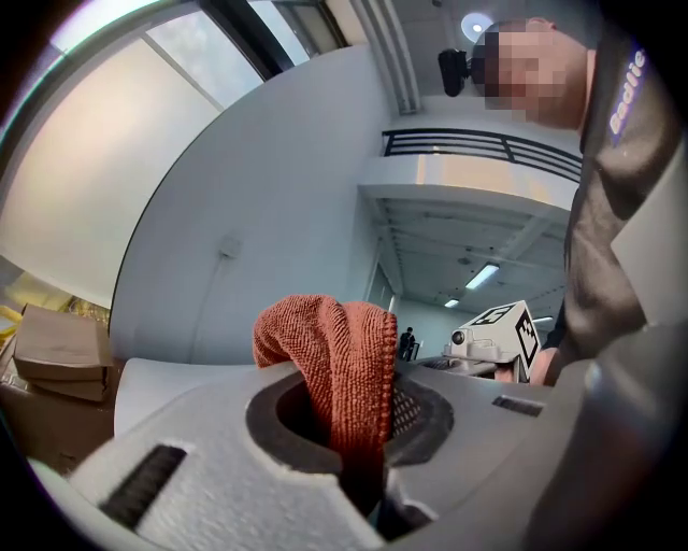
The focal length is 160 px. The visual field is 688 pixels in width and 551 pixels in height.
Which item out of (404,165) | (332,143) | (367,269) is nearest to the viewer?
(332,143)

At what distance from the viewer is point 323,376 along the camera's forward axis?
0.232 ft

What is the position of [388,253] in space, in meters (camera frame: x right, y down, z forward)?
(0.811, -0.386, 2.887)

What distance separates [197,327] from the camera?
522 millimetres

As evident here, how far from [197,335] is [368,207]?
188.2cm

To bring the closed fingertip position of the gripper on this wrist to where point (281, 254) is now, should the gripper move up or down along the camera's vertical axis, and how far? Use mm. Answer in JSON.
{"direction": "up", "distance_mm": 167}

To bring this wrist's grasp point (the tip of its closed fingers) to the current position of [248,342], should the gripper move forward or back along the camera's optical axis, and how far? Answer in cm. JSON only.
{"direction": "forward", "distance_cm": 65.0}

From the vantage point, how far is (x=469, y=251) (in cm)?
212.2

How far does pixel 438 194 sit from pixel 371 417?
162.7cm

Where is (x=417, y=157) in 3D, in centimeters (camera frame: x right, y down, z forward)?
(72.1, -115.0, 131.3)

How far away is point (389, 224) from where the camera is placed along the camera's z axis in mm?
2230

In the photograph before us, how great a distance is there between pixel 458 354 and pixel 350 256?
151.9 centimetres

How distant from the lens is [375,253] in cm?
233.1

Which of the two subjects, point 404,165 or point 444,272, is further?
point 444,272

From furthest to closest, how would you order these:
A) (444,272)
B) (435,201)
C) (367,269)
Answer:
(444,272), (367,269), (435,201)

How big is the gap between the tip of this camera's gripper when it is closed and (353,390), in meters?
0.045

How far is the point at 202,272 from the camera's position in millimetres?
526

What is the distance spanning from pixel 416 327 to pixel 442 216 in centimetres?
394.1

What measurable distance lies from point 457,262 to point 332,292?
7.887ft

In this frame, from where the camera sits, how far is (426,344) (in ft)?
14.670

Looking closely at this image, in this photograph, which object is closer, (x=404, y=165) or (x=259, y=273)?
(x=259, y=273)

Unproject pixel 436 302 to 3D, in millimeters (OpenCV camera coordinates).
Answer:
(2872, 880, 4590)

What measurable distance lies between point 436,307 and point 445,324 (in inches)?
23.54

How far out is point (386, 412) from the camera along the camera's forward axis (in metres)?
0.062

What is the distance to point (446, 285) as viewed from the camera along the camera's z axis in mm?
3615

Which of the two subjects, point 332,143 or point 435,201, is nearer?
point 332,143

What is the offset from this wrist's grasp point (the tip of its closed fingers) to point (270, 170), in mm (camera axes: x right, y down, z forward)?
(-378, -576, 583)
